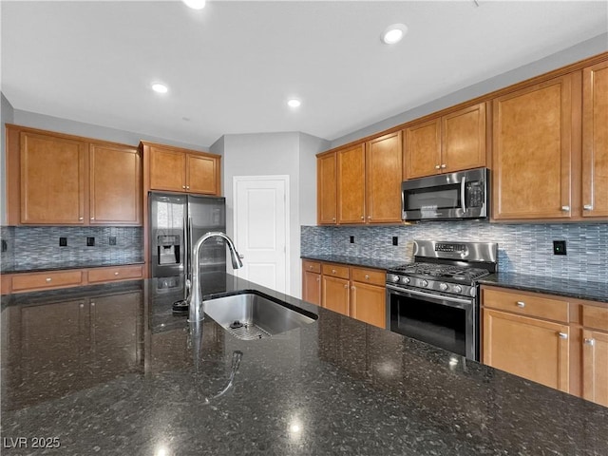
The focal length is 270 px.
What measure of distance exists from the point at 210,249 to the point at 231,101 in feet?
5.72

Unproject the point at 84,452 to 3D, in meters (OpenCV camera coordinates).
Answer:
(-0.34, 0.35, 0.42)

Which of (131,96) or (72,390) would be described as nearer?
(72,390)

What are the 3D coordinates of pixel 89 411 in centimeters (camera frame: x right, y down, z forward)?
(-41, 35, 52)

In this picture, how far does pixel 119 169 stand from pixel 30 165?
780mm

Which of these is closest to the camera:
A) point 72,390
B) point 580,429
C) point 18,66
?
point 580,429

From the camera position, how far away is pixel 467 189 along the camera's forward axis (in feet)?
7.64

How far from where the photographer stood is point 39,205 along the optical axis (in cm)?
291

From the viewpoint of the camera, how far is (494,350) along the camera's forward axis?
1.93 m

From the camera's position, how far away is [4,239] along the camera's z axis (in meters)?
2.76

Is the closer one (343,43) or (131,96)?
(343,43)

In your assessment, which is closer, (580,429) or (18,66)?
(580,429)

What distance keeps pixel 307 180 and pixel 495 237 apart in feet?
7.60

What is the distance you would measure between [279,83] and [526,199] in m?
2.27

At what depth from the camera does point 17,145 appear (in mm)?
2807

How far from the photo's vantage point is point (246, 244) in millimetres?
3744

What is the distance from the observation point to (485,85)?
8.24 feet

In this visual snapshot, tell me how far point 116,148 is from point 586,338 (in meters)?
4.63

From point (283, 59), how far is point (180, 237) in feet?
7.50

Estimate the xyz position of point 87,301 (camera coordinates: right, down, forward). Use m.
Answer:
(-1.05, 0.36, 1.32)

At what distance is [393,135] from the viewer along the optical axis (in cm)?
298

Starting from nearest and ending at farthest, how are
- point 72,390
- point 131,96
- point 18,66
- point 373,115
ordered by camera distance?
point 72,390 → point 18,66 → point 131,96 → point 373,115

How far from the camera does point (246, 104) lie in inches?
116
